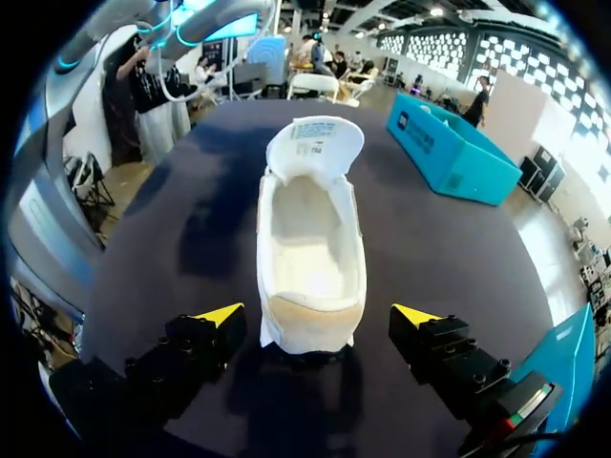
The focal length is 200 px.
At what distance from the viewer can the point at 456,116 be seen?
1.747 ft

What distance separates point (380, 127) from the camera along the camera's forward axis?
23.34 inches

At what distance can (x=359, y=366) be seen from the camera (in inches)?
6.84

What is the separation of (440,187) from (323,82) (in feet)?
5.289

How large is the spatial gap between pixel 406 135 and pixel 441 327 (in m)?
0.559

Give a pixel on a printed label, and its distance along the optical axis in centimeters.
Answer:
[315,130], 13.7 centimeters

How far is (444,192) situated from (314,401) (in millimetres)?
452

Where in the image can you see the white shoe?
(311, 248)

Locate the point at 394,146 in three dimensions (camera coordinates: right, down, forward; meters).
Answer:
(0.216, -0.251, 0.503)

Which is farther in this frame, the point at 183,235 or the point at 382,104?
the point at 382,104

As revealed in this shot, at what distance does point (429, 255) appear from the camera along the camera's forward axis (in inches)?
10.83

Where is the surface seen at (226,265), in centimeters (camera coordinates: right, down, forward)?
(-11.3, 3.8, 22.6)

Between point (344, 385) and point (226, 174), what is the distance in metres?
0.375

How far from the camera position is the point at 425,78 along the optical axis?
4567mm

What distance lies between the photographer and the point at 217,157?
36.9 centimetres

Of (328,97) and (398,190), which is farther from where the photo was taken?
(328,97)

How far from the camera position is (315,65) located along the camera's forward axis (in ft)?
7.638

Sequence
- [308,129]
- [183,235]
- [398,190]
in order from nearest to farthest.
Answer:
[308,129] < [183,235] < [398,190]

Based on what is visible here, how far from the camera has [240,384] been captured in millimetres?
147
